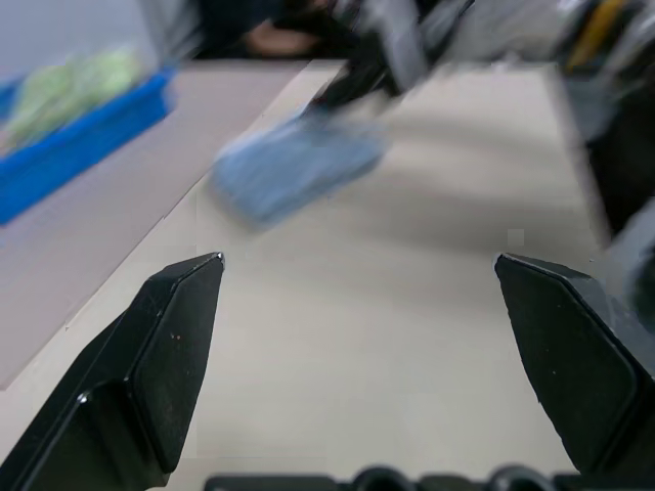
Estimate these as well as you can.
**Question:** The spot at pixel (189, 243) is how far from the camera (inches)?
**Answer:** About 13.7 inches from the camera.

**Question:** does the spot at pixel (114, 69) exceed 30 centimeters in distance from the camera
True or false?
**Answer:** true

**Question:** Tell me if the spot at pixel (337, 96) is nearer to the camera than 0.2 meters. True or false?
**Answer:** false

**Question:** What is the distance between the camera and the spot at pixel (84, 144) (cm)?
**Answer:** Depth: 46.0 centimeters.

